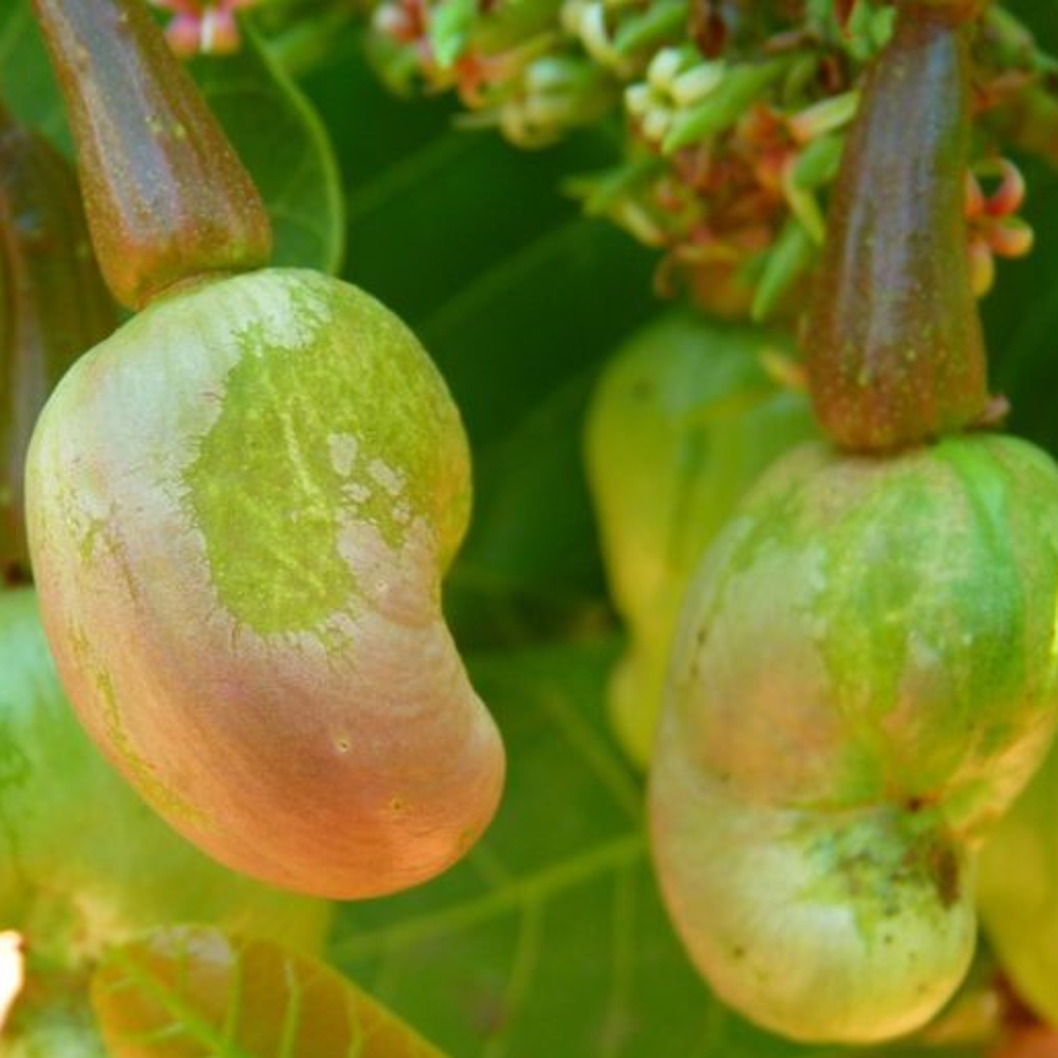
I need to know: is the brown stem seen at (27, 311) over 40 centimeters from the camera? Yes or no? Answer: no
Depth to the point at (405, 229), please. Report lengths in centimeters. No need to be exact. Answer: around 31 centimeters
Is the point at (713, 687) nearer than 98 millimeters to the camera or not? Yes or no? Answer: no
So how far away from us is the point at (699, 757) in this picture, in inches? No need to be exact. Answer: around 9 inches
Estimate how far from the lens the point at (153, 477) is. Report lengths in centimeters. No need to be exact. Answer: around 20 centimeters
